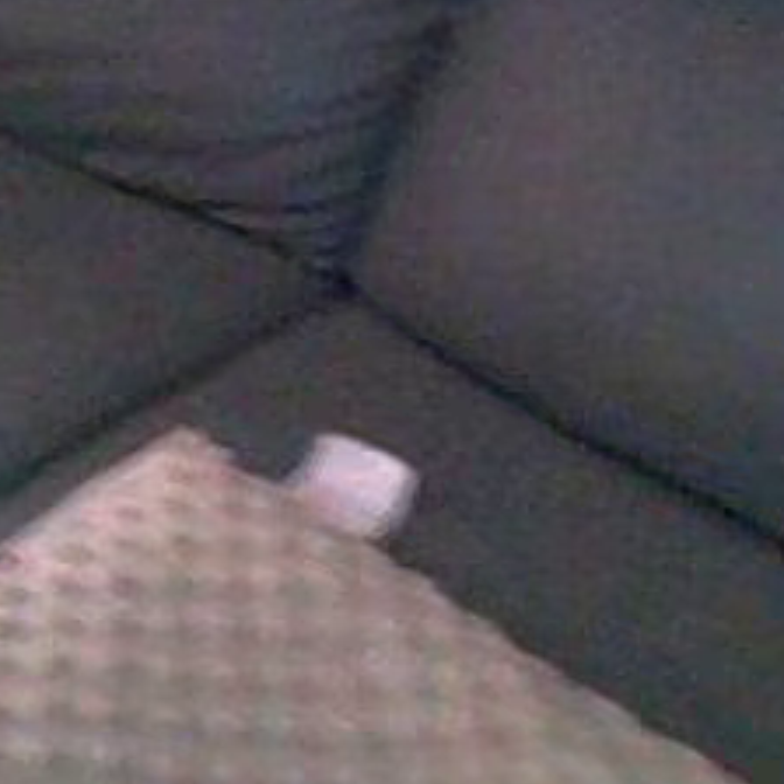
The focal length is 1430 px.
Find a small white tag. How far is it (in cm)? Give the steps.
Position in the image: (358, 491)
Edges: (303, 461), (409, 514)
Size in the image = sqrt((409 - 303)^2 + (514 - 461)^2) = 119 px
Physical size ≈ 5.2 cm
Distance = focal length * physical size / size in the image = 1430 * 5.2 / 119 = 62.5 cm
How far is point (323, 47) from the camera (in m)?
0.781
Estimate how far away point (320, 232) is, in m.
0.787
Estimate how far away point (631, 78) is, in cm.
68.6
